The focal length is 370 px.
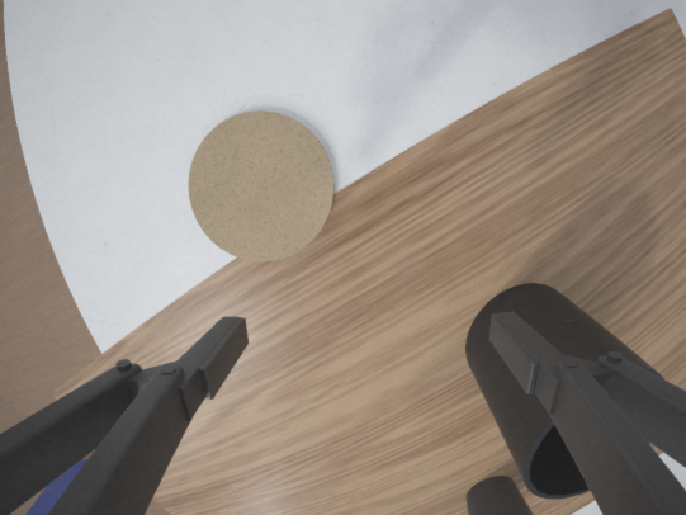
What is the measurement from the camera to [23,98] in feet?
0.644

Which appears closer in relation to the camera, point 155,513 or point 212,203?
point 212,203

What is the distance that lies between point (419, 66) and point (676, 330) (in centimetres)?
30.9

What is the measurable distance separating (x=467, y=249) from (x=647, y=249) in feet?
0.491

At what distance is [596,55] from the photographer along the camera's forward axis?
176mm

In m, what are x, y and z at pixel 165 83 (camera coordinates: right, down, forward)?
(-0.111, -0.105, 0.194)

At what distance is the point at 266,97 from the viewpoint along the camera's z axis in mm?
196

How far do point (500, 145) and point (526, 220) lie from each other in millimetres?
50

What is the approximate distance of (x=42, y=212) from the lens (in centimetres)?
22.1

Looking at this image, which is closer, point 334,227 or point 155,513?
point 334,227

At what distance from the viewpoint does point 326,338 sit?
0.776 ft

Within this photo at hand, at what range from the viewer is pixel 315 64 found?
0.190 m

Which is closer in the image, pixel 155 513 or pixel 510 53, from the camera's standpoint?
pixel 510 53

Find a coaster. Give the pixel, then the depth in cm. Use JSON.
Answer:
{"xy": [260, 185], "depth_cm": 20.6}

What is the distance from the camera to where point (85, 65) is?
19.0 cm

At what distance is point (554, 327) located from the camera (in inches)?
6.50

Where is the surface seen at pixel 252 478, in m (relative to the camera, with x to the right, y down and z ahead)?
(-0.081, 0.194, 0.281)

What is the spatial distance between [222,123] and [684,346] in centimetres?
41.9

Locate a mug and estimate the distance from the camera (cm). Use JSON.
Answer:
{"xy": [526, 410], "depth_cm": 14.2}
